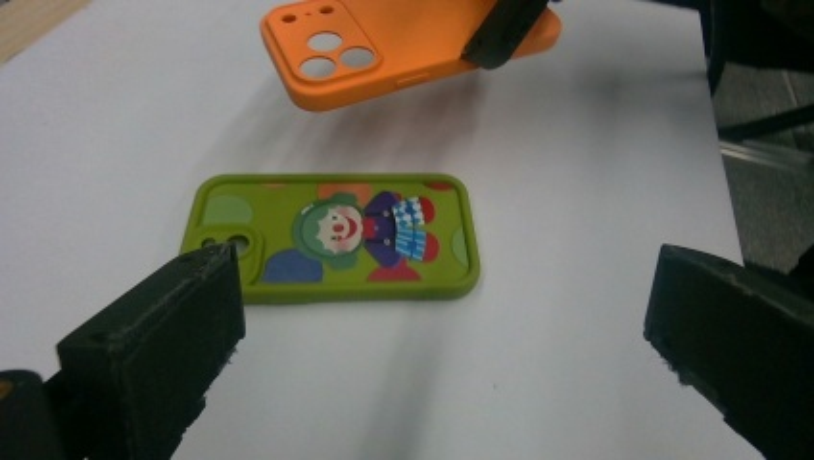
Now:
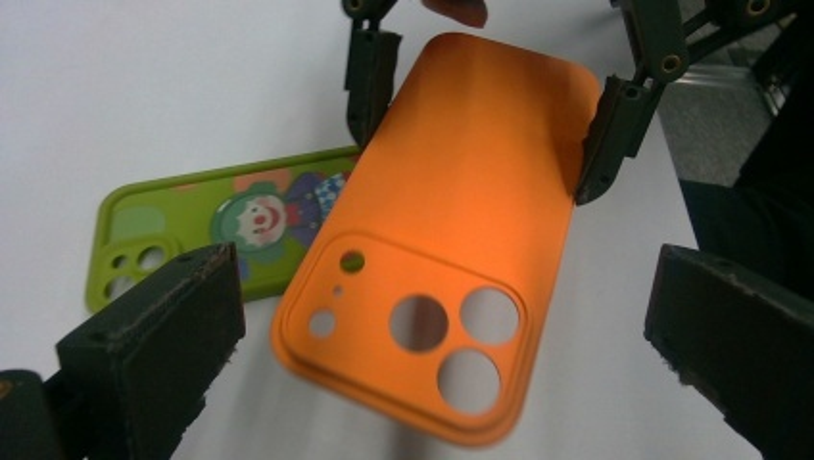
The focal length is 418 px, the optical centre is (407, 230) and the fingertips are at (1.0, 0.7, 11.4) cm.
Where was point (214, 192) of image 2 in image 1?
[299, 195]
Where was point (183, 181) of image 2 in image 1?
[273, 179]
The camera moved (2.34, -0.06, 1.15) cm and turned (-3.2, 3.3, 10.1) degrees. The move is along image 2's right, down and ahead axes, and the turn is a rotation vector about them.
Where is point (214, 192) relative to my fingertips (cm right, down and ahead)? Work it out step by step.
Same point in image 1: (299, 195)
Lens distortion: small
Without the rotation = (299, 195) rotated by (3.2, -3.3, -10.1) degrees = (266, 193)
Parallax in x = 266 - 214 = 52 px
Pixels from centre = 266 - 407 = -141 px
Depth = (focal length * move right - pixels from centre * move ahead) / parallax = (418 * 2.34 - (-141) * 1.15) / 52 = (978.12 - (-162.15)) / 52 = 1140.27 / 52 = 21.9 cm
Right of the camera = (x - centre x) * depth / focal length = (214 - 407) * 21.9 / 418 = -10.1 cm
Down from the camera = (y - centre y) * depth / focal length = (192 - 230) * 21.9 / 418 = -2.0 cm
Offset = (right, down, depth) - fingertips = (-10.1, -2.0, 21.9) - (1.0, 0.7, 11.4) = (-11.1, -2.7, 10.5) cm
Is that point where the fingertips would close? no
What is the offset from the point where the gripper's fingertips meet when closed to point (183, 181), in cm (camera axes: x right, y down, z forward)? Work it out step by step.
Same point in image 1: (273, 179)
Lens distortion: small
Without the rotation = (273, 179) rotated by (3.2, -3.3, -10.1) degrees = (236, 181)
Parallax in x = 236 - 183 = 53 px
Pixels from centre = 236 - 407 = -171 px
Depth = (focal length * move right - pixels from centre * move ahead) / parallax = (418 * 2.34 - (-171) * 1.15) / 53 = (978.12 - (-196.65)) / 53 = 1174.77 / 53 = 22.2 cm
Right of the camera = (x - centre x) * depth / focal length = (183 - 407) * 22.2 / 418 = -11.9 cm
Down from the camera = (y - centre y) * depth / focal length = (181 - 230) * 22.2 / 418 = -2.6 cm
Offset = (right, down, depth) - fingertips = (-11.9, -2.6, 22.2) - (1.0, 0.7, 11.4) = (-12.9, -3.3, 10.8) cm
Is that point where the fingertips would close? no
